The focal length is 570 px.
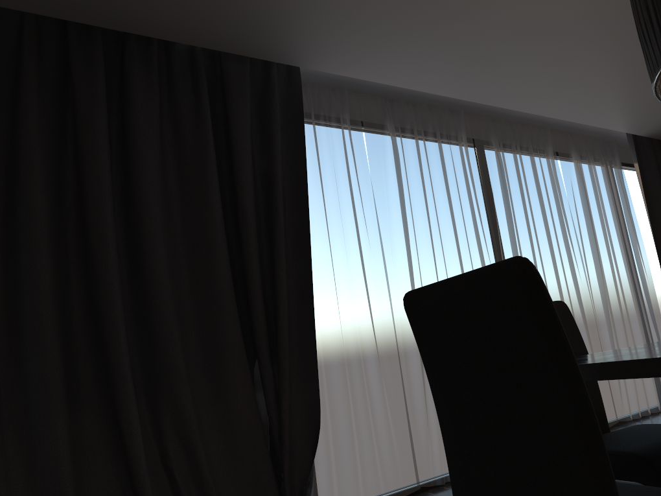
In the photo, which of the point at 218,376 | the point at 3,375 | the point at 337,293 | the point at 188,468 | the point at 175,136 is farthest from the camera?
the point at 337,293

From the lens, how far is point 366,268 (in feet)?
12.1

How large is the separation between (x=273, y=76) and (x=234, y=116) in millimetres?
395

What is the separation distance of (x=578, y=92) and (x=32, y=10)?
333cm

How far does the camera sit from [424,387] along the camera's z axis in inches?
143

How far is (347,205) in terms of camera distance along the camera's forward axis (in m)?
3.71

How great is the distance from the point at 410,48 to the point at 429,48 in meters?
0.11

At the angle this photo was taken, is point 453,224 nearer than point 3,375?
No

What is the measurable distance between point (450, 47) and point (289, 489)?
2518mm

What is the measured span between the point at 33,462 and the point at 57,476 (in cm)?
11

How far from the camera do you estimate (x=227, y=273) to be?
3.00 m

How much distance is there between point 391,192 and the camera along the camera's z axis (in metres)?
3.97

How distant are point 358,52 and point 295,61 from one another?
354 mm

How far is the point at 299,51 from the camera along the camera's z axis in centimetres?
307

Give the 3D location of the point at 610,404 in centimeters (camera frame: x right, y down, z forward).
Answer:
(236, 133, 462)

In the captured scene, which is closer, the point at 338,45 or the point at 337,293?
the point at 338,45

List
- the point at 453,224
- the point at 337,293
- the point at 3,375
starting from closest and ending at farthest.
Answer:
the point at 3,375 → the point at 337,293 → the point at 453,224

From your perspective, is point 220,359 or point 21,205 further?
point 220,359

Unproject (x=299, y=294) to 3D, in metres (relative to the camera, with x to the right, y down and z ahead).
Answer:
(-0.17, 0.26, 3.26)

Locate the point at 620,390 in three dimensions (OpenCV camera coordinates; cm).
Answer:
(249, 123, 469)

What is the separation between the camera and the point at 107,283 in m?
2.61

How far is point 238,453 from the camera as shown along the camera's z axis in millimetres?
2856

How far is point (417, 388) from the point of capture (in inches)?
144
